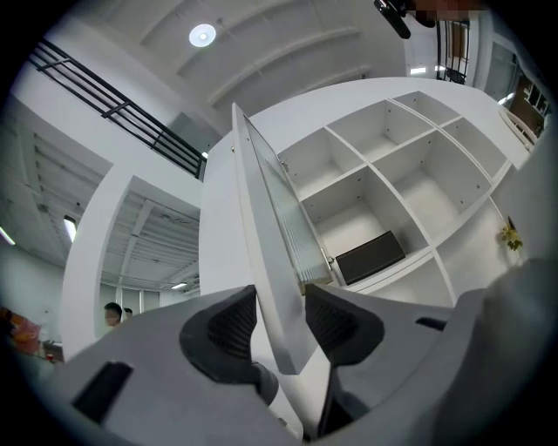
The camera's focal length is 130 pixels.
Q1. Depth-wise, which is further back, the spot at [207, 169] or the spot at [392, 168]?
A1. spot at [207, 169]

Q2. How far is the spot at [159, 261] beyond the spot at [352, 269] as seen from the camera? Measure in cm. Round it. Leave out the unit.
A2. 201

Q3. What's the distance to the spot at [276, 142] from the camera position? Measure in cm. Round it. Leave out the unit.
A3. 107

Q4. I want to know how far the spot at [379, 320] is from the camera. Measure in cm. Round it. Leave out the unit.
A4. 4

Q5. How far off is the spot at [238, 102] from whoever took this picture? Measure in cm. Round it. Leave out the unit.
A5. 306

